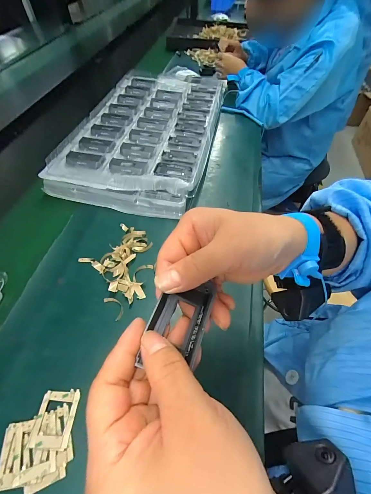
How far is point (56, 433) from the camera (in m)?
0.274
